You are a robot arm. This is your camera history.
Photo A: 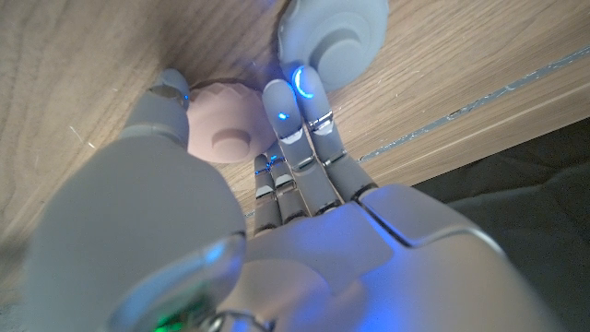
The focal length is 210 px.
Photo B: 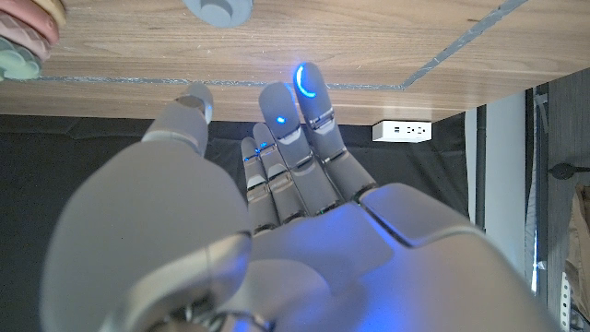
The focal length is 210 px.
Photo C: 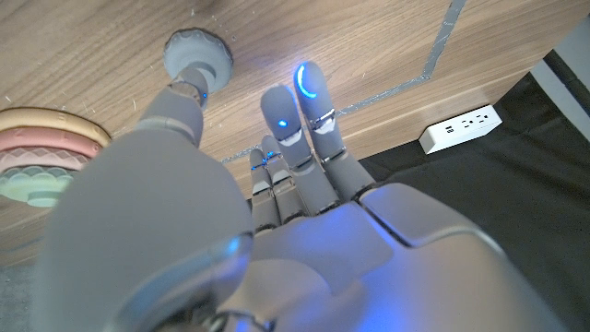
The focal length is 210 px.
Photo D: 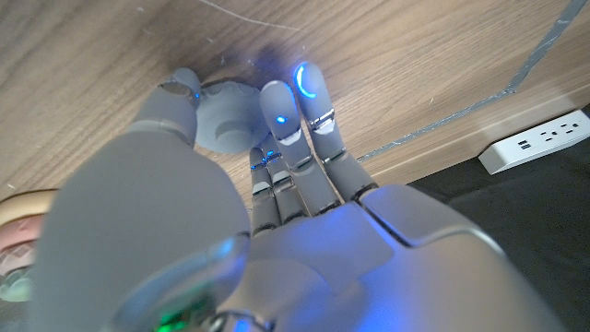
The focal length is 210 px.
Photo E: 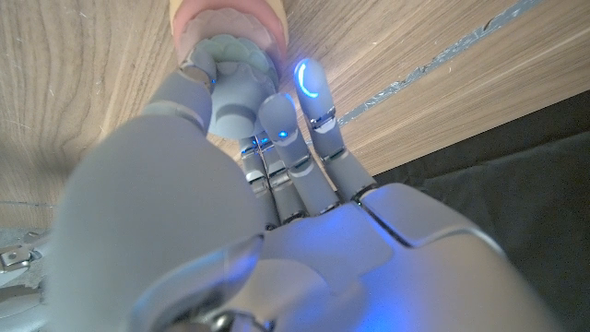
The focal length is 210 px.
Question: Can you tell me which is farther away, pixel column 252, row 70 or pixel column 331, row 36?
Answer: pixel column 331, row 36

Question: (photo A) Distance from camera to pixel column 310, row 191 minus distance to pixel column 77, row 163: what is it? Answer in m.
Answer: around -0.052 meters

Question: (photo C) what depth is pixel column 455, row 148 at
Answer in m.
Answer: around 0.530 meters

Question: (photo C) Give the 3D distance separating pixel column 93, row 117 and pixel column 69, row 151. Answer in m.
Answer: around 0.042 meters

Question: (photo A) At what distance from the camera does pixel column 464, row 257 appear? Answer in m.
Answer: around 0.056 meters

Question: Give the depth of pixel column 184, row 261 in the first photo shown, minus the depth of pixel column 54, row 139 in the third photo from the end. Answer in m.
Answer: -0.162 meters

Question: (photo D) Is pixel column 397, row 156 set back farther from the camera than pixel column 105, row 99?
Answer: yes

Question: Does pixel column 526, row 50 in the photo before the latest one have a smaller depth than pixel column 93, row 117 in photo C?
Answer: yes

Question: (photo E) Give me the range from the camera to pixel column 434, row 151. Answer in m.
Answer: around 0.437 meters

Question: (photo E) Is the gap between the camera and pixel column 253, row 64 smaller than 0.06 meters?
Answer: no

